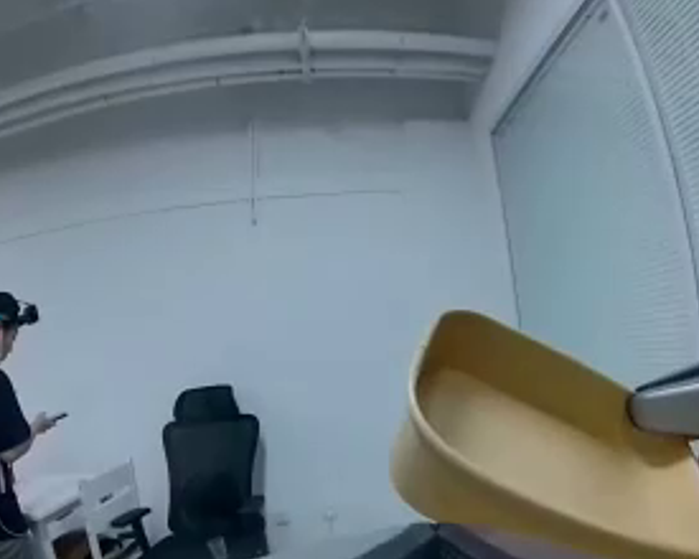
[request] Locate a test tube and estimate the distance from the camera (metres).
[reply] Not in frame.
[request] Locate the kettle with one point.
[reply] Kettle not found.
[request] Kindly provide the distance between the container near (547, 443) and the point at (372, 476). In metres, please.
[reply] 1.97 m.
